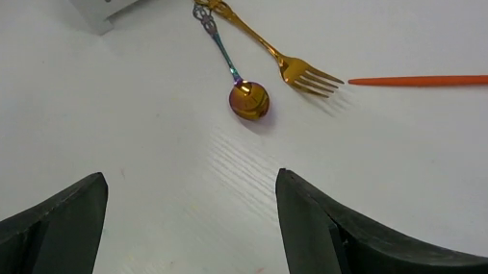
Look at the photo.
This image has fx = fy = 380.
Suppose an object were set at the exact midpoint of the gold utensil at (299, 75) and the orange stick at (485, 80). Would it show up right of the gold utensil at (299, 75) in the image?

Yes.

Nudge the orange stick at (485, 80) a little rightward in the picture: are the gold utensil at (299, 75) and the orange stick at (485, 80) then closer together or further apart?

Further apart.

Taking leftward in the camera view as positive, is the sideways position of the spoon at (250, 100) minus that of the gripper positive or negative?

Negative.

